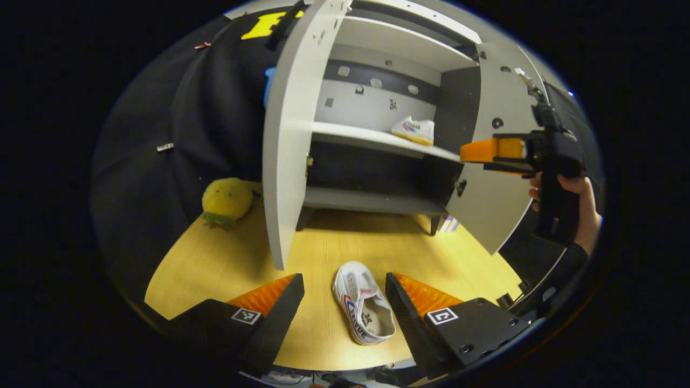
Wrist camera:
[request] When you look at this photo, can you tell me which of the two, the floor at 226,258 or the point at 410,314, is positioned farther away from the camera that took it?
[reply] the floor at 226,258
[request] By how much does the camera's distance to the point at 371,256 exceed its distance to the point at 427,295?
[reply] 33.8 centimetres
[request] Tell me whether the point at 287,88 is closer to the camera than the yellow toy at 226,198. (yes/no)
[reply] yes
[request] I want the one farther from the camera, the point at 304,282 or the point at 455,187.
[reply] the point at 455,187
